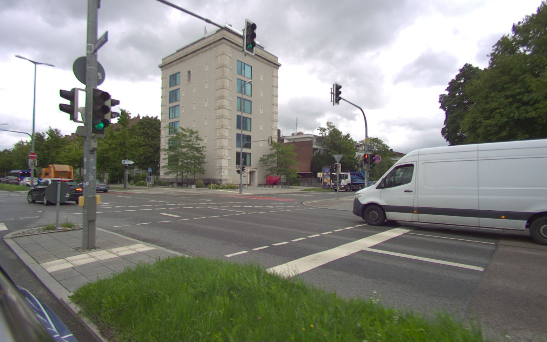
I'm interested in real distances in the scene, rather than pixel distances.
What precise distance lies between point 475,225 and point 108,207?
1646 cm

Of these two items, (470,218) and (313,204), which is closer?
(470,218)

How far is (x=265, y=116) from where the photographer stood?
49688mm

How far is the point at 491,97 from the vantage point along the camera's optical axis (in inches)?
814

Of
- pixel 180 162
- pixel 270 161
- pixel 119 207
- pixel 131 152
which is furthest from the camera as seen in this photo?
pixel 270 161

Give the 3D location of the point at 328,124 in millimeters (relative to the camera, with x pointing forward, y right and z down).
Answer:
(63027, 13104, -9910)

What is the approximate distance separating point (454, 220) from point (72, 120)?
970 centimetres

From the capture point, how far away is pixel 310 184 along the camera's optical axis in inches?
2451

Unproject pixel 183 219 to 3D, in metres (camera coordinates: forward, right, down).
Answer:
(11.35, -3.43, 1.92)

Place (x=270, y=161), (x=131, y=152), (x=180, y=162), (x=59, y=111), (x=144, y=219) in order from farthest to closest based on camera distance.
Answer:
(x=270, y=161)
(x=180, y=162)
(x=131, y=152)
(x=144, y=219)
(x=59, y=111)

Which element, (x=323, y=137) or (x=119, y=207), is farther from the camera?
(x=323, y=137)

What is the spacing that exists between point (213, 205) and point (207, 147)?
27014mm

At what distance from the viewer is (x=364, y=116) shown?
1616 cm

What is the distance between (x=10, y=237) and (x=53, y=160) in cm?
6678

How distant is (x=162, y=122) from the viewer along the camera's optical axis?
53.1m

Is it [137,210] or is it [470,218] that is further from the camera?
[137,210]

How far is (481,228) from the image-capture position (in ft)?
25.2

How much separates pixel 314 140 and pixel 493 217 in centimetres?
6030

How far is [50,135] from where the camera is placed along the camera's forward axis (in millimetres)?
61290

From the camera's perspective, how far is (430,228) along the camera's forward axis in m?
8.48

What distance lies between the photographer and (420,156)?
892 centimetres

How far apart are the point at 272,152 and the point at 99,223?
38737mm

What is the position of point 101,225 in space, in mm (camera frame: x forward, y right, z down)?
(9288, -5469, 1774)
